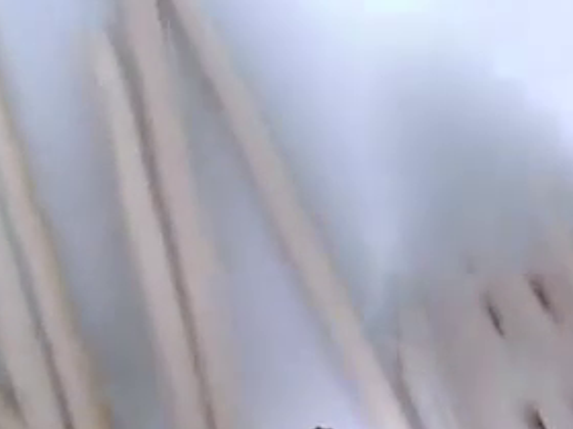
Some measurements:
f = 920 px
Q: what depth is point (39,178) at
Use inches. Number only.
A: 6.4
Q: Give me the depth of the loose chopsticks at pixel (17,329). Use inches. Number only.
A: 6.2
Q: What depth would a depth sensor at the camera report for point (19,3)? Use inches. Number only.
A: 6.7
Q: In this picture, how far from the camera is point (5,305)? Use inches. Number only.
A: 6.2
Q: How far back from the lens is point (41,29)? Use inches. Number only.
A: 6.7
